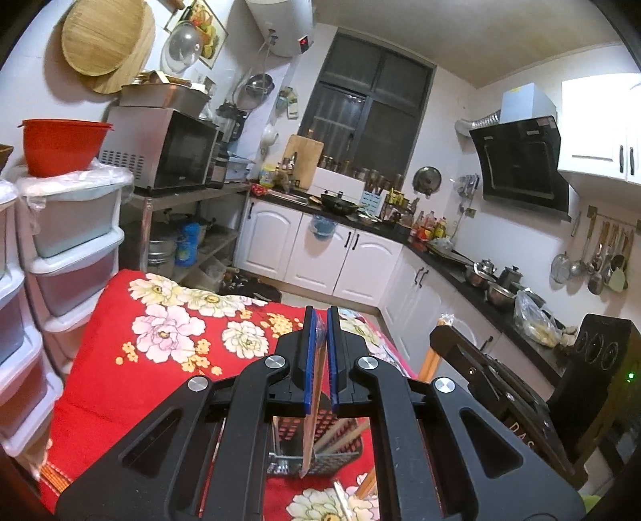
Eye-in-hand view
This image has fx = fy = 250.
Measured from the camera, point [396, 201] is 225 centimetres away.
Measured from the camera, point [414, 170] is 223 centimetres away.
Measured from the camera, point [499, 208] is 152 centimetres away.
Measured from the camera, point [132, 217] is 74 centimetres away.
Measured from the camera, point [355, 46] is 195 centimetres away.
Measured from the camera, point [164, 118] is 55 centimetres away.
